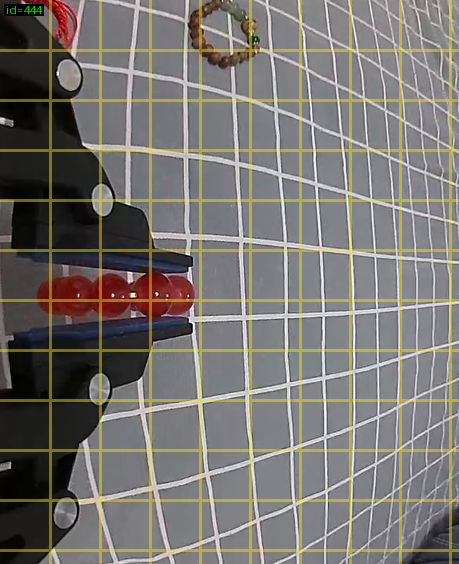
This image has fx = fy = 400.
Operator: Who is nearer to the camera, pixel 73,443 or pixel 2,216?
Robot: pixel 73,443
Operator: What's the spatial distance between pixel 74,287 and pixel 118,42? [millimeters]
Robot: 178 mm
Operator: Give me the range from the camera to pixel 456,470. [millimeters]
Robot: 452 mm
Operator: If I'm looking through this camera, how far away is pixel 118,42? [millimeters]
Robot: 207 mm
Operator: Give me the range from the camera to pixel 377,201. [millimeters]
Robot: 343 mm
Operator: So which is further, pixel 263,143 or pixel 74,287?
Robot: pixel 263,143
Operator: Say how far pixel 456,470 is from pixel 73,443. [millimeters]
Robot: 564 mm
